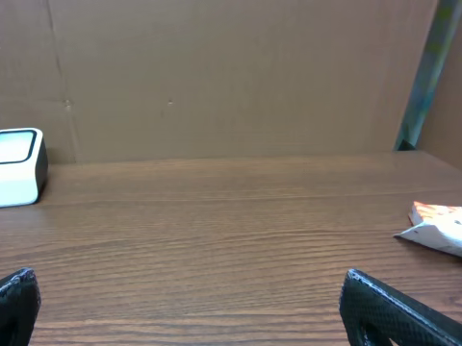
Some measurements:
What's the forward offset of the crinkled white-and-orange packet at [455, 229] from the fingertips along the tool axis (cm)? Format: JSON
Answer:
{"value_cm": 22.9}
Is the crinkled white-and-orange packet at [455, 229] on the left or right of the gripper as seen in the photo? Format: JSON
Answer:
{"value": "right"}
